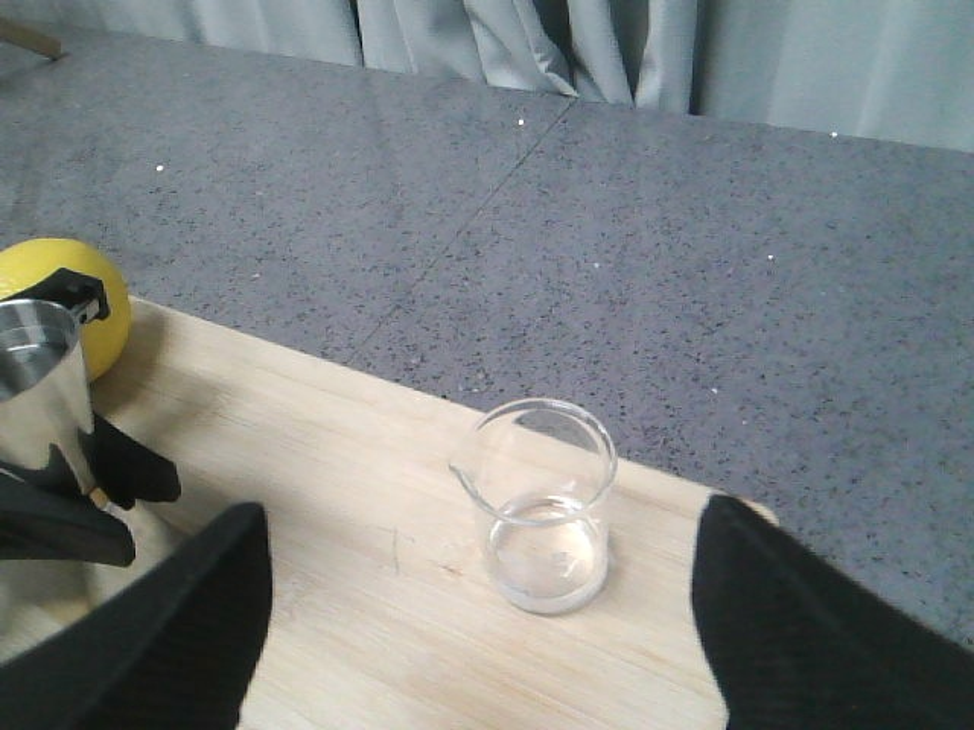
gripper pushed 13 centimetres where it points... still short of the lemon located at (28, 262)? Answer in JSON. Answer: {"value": true}
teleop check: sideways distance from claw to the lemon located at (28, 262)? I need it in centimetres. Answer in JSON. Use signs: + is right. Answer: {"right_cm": -20.2}
